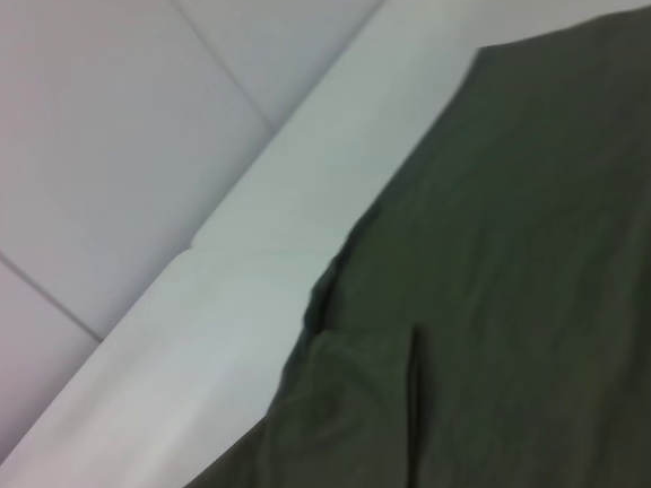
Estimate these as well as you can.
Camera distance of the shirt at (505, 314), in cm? The camera is 46.0 cm from the shirt at (505, 314).
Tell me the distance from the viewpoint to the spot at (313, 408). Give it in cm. Roughly 50.3 cm.
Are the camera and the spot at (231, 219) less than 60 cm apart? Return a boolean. False
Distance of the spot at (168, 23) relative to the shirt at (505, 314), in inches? That's roughly 25.4 in.
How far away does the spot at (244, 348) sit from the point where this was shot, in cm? It's roughly 64.1 cm from the lens.
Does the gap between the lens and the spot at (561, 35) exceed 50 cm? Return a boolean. True
